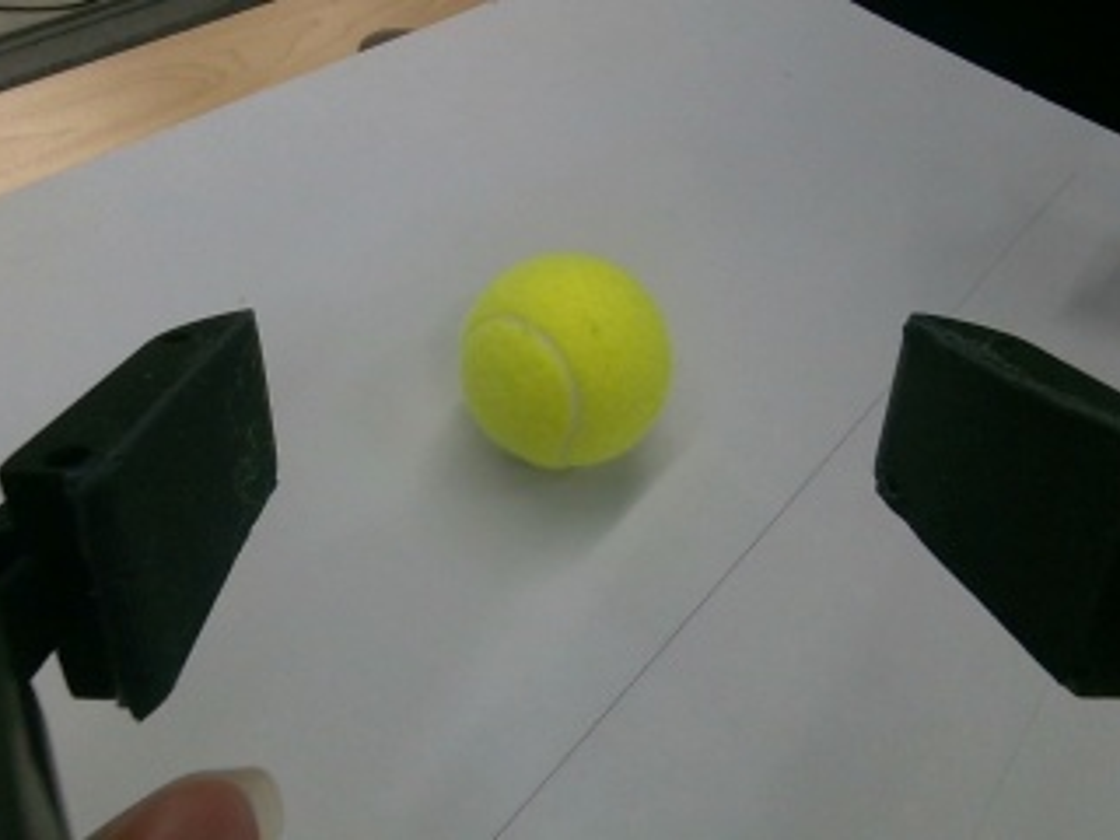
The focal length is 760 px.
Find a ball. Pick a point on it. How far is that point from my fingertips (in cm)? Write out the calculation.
Where the fingertips would meet: pixel (562, 386), depth ≈ 10.8 cm
Ball: pixel (568, 362), depth ≈ 21.0 cm
Ahead = object depth - fingertip depth = 21.0 - 10.8 = 10.2 cm
Right of the fingertips ≈ 0.6 cm
Down from the fingertips ≈ -1.1 cm
Distance = √(ahead² + right² + down²) = √(10.2² + 0.6² + (-1.1)²) = 10.3 cm
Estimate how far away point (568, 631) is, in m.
0.223
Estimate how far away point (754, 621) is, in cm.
23.2
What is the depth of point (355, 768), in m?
0.195
